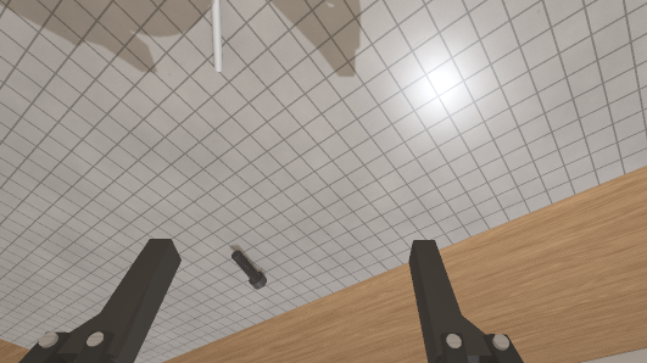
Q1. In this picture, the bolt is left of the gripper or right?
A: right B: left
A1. B

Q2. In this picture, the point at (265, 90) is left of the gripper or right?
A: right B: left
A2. B

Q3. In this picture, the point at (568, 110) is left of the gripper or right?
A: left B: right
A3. B

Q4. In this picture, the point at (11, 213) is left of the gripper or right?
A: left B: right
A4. A

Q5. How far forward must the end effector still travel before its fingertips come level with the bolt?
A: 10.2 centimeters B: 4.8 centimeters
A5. A

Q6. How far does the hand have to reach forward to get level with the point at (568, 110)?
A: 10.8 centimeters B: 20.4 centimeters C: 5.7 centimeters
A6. A

